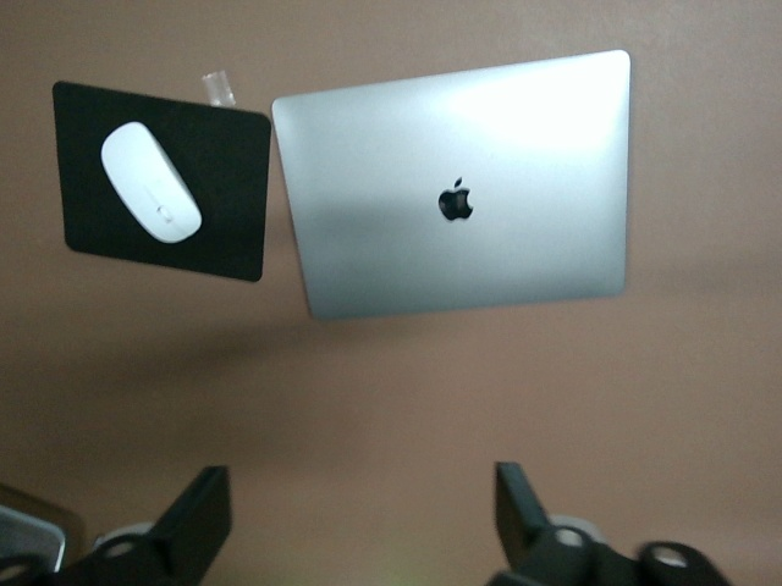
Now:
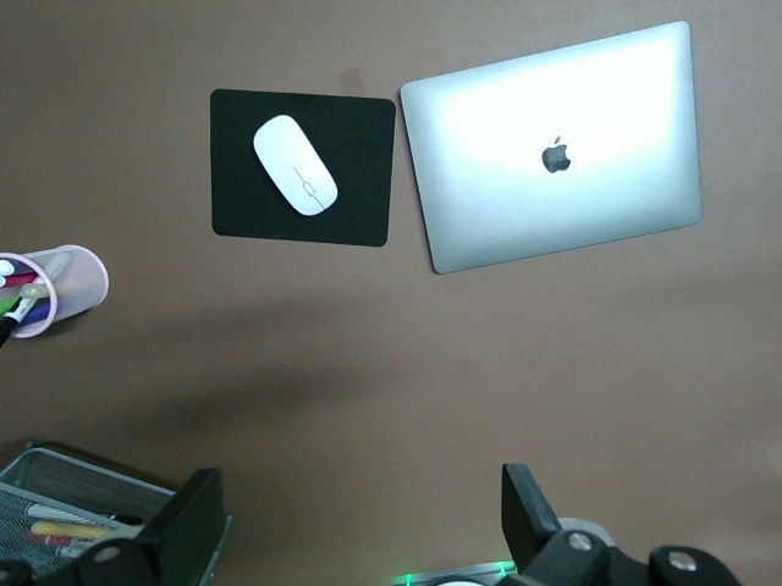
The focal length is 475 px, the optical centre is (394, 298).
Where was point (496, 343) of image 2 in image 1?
[381, 399]
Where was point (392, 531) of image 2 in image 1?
[268, 569]
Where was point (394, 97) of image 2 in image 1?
[268, 111]
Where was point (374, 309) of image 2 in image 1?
[247, 349]
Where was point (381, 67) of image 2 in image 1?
[254, 74]
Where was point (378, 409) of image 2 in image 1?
[252, 451]
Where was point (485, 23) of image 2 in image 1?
[380, 30]
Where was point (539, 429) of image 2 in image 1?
[425, 489]
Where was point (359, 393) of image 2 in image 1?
[232, 433]
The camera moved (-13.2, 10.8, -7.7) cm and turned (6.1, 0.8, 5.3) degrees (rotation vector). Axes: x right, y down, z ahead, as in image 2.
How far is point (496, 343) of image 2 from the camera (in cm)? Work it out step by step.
In image 1: (381, 399)
Lens distortion: small
Without the rotation = (381, 399) rotated by (-6.1, -0.8, -5.3) degrees = (386, 454)
Disparity in y = 454 - 343 = 111 px
Pixels from centre = 454 - 298 = 156 px
Depth = (focal length · move down - pixels from centre · move ahead) / disparity = (475 · 10.8 - 156 · (-7.7)) / 111 = (5130 - (-1201.2)) / 111 = 6331.2 / 111 = 57.0 cm
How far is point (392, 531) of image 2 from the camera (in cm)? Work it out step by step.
In image 1: (268, 569)
Lens distortion: small
Without the rotation = (268, 569) rotated by (-6.1, -0.8, -5.3) degrees = (281, 654)
Disparity in y = 654 - 531 = 123 px
Pixels from centre = 654 - 298 = 356 px
Depth = (focal length · move down - pixels from centre · move ahead) / disparity = (475 · 10.8 - 356 · (-7.7)) / 123 = (5130 - (-2741.2)) / 123 = 7871.2 / 123 = 64.0 cm
